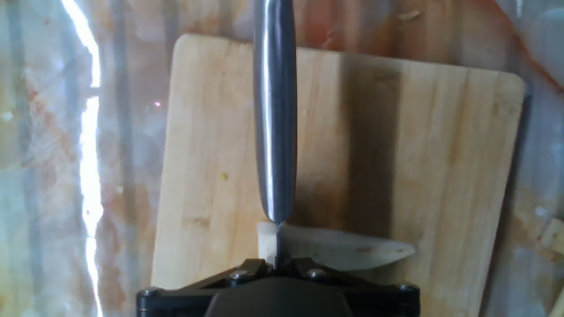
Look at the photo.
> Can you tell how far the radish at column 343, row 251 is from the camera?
0.259 m
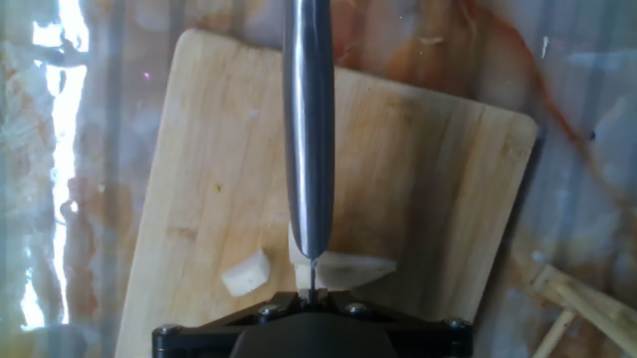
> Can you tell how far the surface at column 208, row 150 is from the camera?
0.292 m
